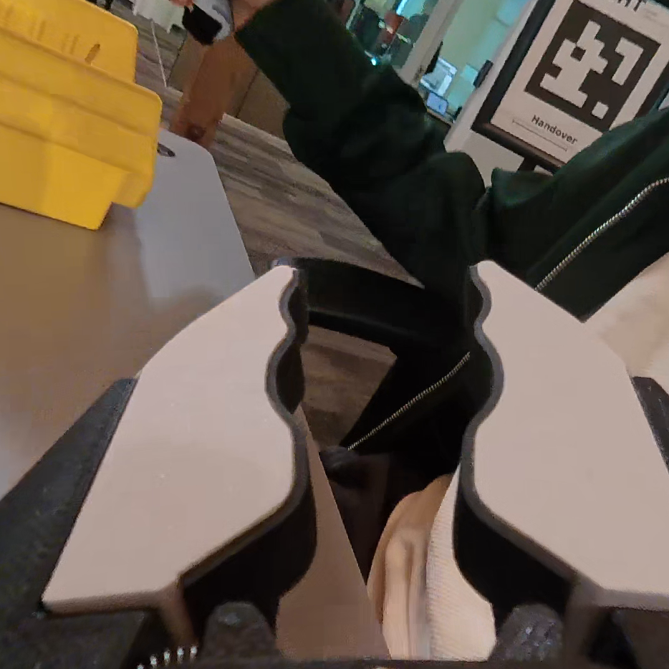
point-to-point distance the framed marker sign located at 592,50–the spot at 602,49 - 14 mm
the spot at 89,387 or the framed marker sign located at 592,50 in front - the spot at 89,387
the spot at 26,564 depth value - 71 mm
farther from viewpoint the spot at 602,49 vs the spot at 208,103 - the spot at 208,103
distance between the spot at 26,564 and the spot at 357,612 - 192 mm
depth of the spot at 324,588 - 240 mm
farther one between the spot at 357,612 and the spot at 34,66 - the spot at 34,66
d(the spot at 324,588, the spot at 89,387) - 136 mm
